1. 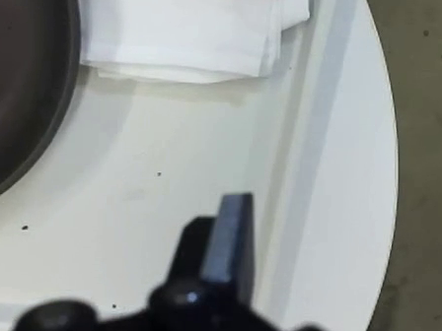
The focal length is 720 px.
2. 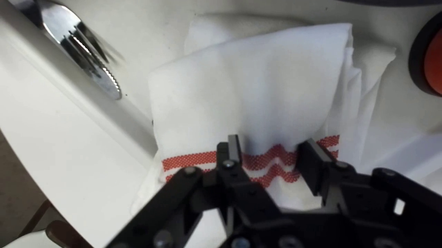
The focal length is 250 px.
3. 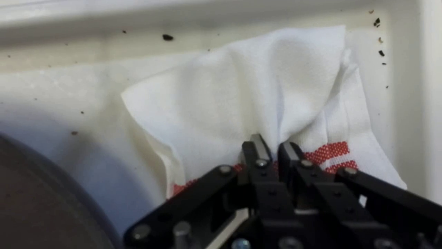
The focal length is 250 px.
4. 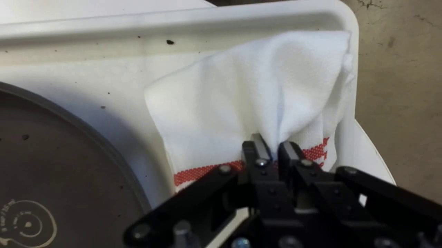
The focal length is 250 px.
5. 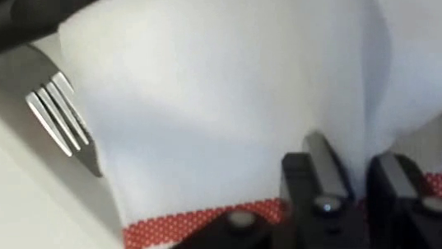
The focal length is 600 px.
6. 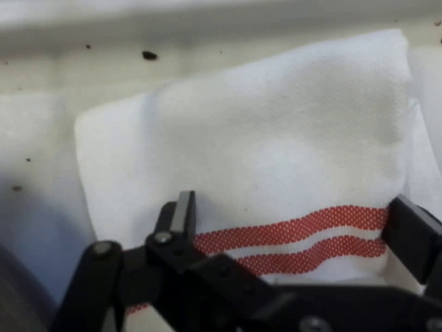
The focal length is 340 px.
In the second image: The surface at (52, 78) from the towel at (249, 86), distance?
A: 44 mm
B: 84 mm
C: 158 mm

C: 158 mm

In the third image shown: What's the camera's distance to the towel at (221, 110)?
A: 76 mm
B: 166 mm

B: 166 mm

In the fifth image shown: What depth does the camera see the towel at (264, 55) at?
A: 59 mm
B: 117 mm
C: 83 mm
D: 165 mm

D: 165 mm

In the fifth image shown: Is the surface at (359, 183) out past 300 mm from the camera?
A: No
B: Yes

A: No

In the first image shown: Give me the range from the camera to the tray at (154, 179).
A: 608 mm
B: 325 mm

A: 608 mm

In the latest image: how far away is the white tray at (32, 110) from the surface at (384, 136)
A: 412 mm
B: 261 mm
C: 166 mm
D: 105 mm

C: 166 mm

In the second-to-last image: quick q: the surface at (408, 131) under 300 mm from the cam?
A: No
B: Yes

B: Yes

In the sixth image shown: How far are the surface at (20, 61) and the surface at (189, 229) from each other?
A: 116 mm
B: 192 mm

A: 116 mm

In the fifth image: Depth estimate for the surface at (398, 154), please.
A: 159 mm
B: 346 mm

A: 159 mm

